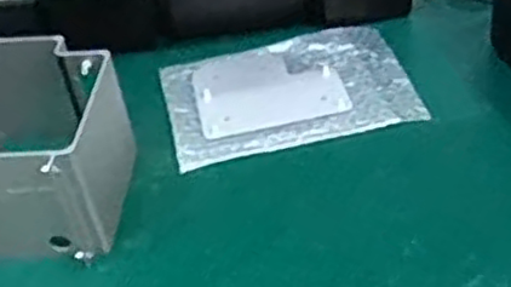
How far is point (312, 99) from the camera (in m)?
0.746
